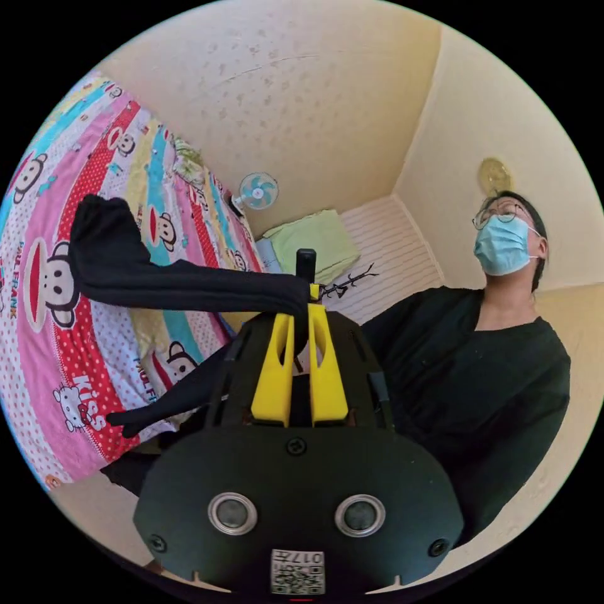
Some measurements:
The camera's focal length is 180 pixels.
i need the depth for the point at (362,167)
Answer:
1789 mm
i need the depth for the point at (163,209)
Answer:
566 mm
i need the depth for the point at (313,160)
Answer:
1525 mm
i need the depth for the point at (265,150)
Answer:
1235 mm
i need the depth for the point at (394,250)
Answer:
2539 mm
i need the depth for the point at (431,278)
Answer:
2472 mm
